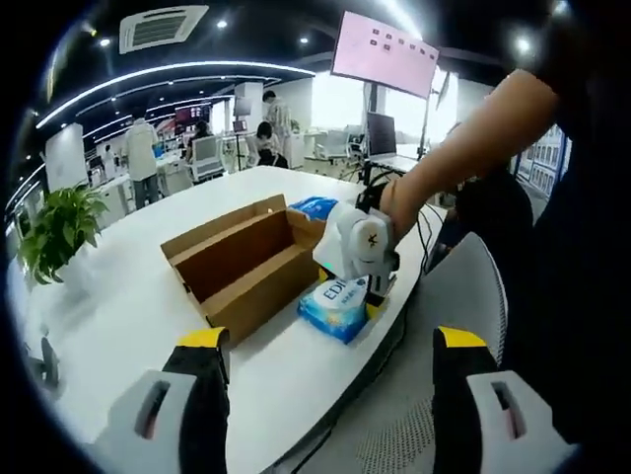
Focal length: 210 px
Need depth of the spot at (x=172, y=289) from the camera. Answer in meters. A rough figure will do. about 0.36 m
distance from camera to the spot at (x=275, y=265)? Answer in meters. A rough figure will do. about 0.45 m
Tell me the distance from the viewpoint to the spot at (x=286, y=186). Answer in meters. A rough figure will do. about 0.92 m
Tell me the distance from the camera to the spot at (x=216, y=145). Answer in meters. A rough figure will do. about 2.29 m
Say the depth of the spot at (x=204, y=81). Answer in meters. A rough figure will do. about 3.76 m
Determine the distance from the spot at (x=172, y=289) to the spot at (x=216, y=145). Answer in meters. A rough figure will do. about 2.63 m
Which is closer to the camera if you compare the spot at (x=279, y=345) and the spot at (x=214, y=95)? the spot at (x=279, y=345)
